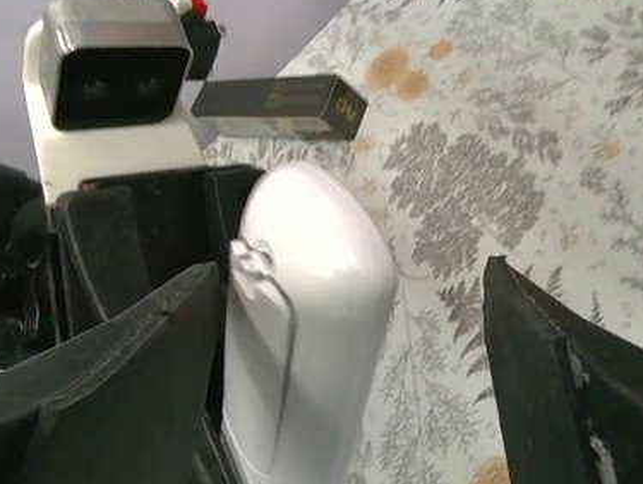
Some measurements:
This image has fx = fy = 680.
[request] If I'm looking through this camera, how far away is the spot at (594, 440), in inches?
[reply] 3.3 in
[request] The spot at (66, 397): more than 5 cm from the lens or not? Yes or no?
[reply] Yes
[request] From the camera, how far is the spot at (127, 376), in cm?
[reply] 9.4 cm
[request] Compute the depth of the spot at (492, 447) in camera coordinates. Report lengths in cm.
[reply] 41.0 cm
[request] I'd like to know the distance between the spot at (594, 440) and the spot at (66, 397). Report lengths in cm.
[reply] 6.3 cm
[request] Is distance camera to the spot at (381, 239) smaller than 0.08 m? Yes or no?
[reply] No
